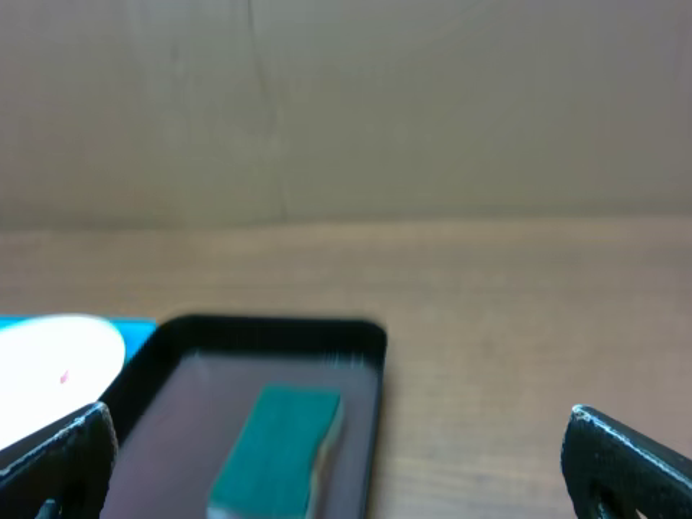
Suppose the image were accidentally flipped top-to-bottom. On which side of centre would the white plate at (38,368) then be, right or left?
Answer: left
If the robot kept only the right half of the image, would the part of the white plate at (38,368) still be visible?
Answer: no
